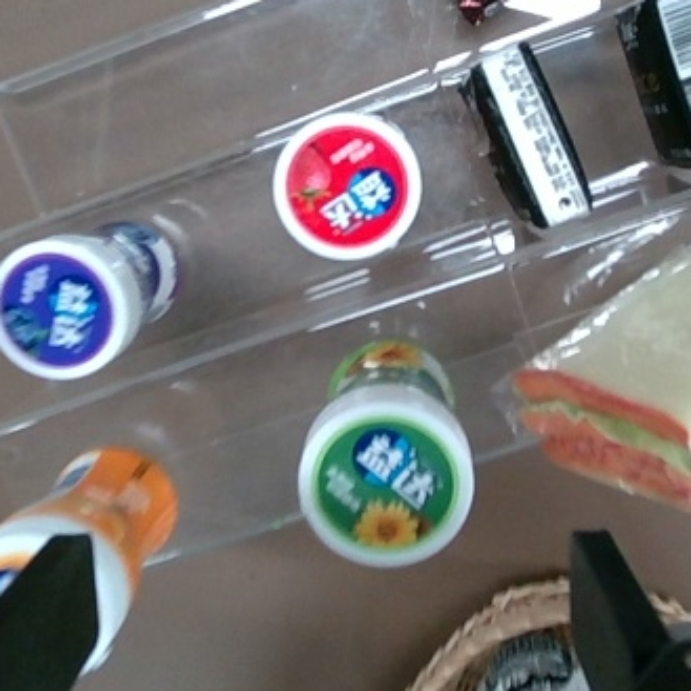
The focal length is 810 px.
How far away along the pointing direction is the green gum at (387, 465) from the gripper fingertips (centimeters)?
Roughly 9.3 cm.
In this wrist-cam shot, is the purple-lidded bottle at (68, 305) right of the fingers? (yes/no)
No.
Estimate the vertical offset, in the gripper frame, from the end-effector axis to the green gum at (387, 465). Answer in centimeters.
It's 2.1 cm down in the gripper's frame.
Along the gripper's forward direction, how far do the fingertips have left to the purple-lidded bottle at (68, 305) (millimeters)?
Approx. 156 mm.
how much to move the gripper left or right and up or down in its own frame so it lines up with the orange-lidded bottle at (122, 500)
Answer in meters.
Move 0.092 m left and 0.055 m down.
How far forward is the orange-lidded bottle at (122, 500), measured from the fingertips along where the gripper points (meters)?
About 0.142 m, forward only.
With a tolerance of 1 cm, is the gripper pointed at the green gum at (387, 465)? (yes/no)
No.
